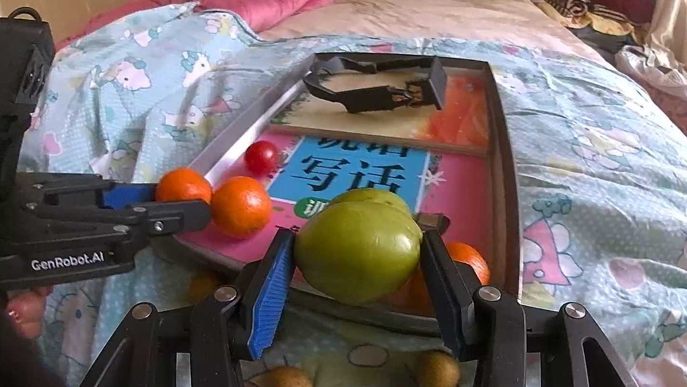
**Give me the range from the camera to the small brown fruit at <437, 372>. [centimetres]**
I'd estimate 10.6 cm.

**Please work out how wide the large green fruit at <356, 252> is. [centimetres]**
I'd estimate 4.6 cm.

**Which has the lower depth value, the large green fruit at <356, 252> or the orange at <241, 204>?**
The large green fruit is closer to the camera.

